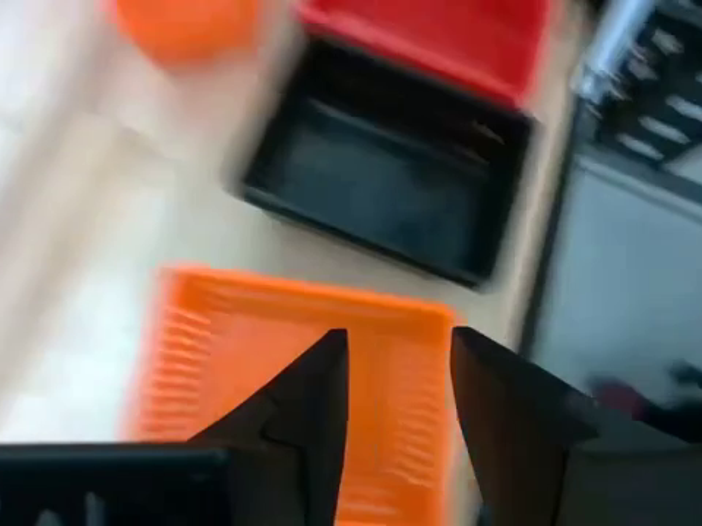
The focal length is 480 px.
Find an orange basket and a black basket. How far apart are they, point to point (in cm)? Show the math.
Orange basket: at (183, 29), depth ~ 34.3 cm
Black basket: at (391, 154), depth ~ 35.2 cm
Gap in the image plane ~ 17.6 cm
Depth gap = 35.2 - 34.3 = 0.9 cm
Total distance = sqrt(gap in the image plane**2 + depth gap**2) = sqrt(17.6**2 + 0.9**2) = 17.6 cm
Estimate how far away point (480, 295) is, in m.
0.361
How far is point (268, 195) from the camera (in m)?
0.260
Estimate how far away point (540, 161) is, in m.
0.405
